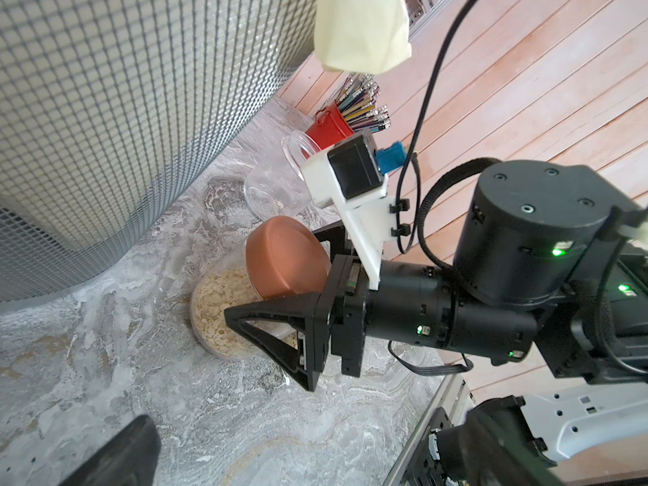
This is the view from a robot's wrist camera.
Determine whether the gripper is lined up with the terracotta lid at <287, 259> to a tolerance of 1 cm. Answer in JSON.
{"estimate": false}
